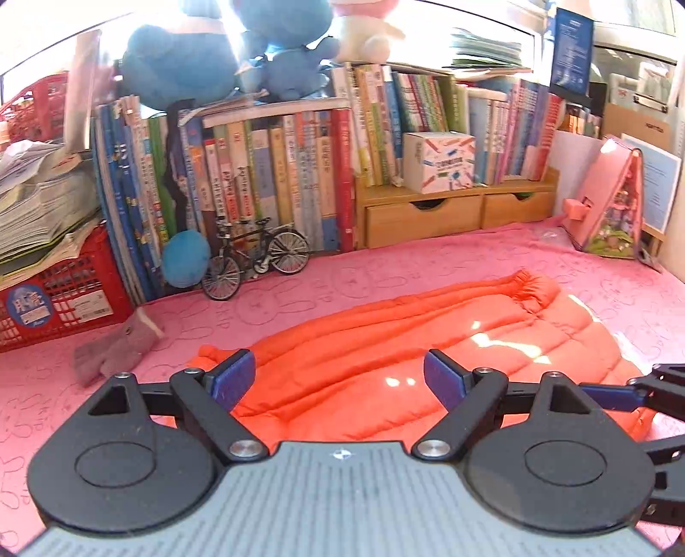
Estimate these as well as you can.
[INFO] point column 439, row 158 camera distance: 47.1 cm
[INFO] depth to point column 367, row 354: 25.1 cm
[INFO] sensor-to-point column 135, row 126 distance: 29.8 cm
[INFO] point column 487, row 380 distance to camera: 8.9 cm
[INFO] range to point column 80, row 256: 31.8 cm
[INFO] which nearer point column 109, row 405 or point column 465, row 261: point column 109, row 405
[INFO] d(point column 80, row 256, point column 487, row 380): 45.5 cm
